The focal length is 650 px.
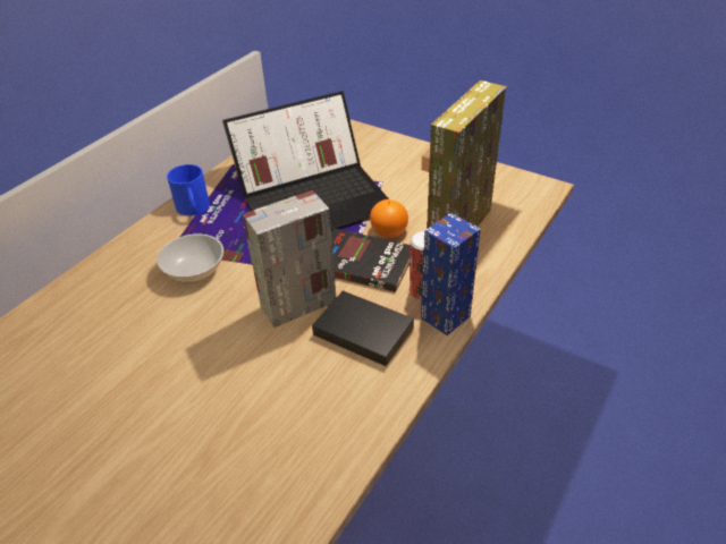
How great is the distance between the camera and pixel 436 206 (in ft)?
4.200

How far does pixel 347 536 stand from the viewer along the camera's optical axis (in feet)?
5.761

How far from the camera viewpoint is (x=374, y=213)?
1373mm

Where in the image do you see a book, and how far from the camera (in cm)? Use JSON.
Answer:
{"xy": [369, 260], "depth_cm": 132.7}

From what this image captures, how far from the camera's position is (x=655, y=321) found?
230.5 cm

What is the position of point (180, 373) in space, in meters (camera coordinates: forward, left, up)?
(1.148, 0.322, -0.180)

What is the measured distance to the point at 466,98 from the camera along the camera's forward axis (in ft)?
4.063

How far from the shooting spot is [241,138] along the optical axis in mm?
1490

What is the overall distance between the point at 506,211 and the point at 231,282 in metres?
0.631

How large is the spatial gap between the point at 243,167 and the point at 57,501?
813 millimetres

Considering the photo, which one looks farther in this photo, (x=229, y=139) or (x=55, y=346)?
(x=229, y=139)

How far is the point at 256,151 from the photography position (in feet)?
4.948

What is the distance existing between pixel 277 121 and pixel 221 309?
1.638 ft

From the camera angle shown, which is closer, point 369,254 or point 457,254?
point 457,254

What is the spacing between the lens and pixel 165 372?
1.151 m

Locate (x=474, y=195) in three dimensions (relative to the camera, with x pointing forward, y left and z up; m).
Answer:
(1.338, -0.231, 0.158)

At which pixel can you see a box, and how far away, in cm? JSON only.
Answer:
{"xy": [363, 328], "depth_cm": 117.8}

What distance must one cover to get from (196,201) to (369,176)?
16.16 inches

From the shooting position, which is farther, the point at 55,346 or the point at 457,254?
the point at 55,346

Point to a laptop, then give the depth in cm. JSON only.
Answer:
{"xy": [303, 158], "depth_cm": 155.0}
